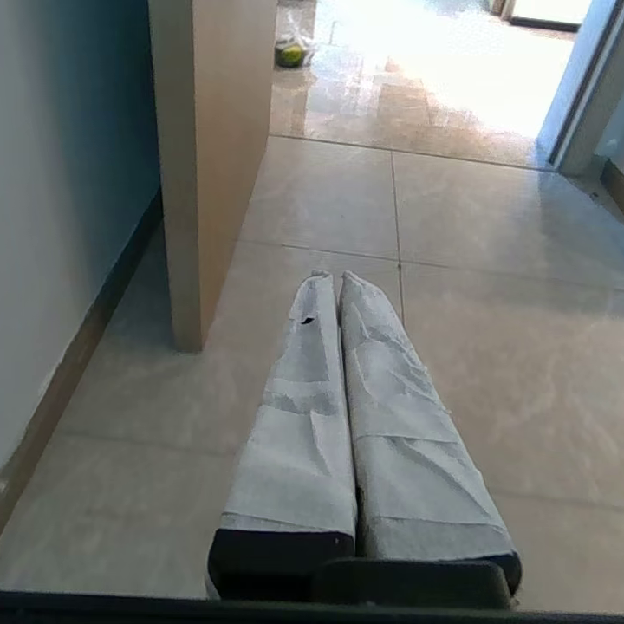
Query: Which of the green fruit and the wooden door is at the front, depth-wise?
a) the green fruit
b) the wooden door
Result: b
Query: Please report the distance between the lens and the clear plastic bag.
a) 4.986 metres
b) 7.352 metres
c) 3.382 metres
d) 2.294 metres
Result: d
